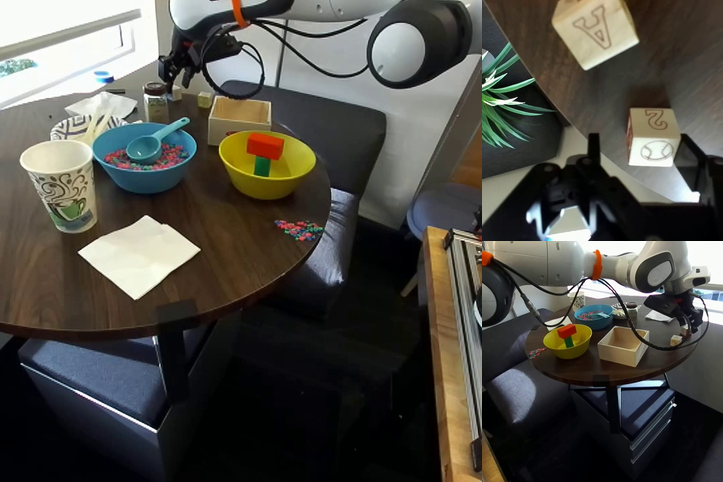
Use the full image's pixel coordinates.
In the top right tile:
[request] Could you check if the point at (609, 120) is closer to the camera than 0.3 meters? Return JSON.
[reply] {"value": true}
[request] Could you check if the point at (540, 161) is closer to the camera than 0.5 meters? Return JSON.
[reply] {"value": false}
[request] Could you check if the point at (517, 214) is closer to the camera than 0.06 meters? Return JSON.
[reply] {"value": false}
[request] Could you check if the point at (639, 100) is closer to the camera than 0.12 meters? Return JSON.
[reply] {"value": false}
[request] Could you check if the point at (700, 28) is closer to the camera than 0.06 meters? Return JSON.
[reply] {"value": false}
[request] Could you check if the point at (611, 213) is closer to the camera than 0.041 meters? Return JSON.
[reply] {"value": false}
